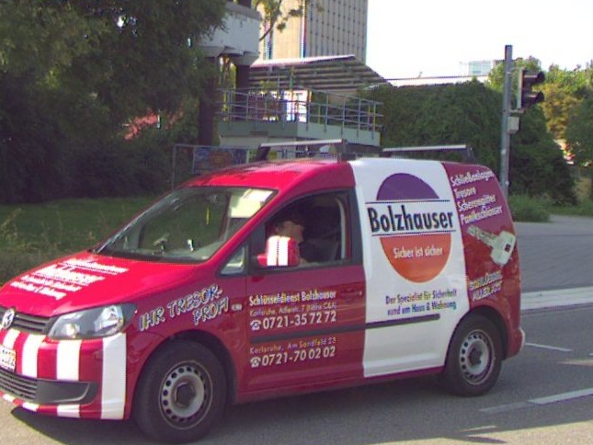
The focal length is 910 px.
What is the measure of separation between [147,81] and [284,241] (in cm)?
1430

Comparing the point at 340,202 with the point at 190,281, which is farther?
the point at 340,202

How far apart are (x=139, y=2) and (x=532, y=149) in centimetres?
3545

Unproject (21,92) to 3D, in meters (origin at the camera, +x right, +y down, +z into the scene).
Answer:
(-7.94, -3.62, 25.42)

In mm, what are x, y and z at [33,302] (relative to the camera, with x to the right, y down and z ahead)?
(-1682, 502, 5682)

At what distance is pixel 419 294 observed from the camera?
6731 mm

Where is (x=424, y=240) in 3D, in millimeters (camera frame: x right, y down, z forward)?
(895, 125, 6876)

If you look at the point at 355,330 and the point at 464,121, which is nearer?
the point at 355,330

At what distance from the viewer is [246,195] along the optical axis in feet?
21.3

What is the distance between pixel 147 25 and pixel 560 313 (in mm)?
8883

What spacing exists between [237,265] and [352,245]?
1.08 metres

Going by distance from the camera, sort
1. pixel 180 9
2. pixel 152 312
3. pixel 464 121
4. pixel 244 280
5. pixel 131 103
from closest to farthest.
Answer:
pixel 152 312 → pixel 244 280 → pixel 180 9 → pixel 131 103 → pixel 464 121

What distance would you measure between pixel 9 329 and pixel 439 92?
1641 inches

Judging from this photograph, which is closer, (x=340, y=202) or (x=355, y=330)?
(x=355, y=330)

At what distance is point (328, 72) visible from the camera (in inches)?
2988

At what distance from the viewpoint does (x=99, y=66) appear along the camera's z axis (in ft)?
52.9

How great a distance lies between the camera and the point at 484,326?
7.37 m

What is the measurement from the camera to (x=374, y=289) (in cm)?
651

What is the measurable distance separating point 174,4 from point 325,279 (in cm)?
1221

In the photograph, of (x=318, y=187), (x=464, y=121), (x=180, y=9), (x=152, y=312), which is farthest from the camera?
(x=464, y=121)

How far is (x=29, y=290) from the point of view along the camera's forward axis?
5866 millimetres

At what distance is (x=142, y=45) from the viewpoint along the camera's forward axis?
1680cm

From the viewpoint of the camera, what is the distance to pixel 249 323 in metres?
5.79
